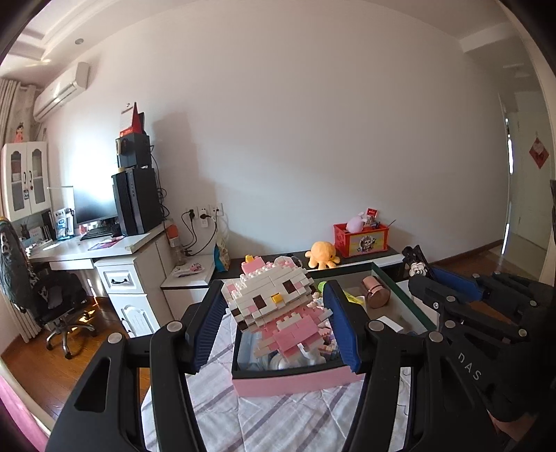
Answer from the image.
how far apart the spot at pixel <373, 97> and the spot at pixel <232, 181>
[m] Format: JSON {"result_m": 1.19}
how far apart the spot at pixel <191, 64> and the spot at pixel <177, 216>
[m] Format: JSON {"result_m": 1.10}
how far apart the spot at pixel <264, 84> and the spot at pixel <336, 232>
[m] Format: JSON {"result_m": 1.10}
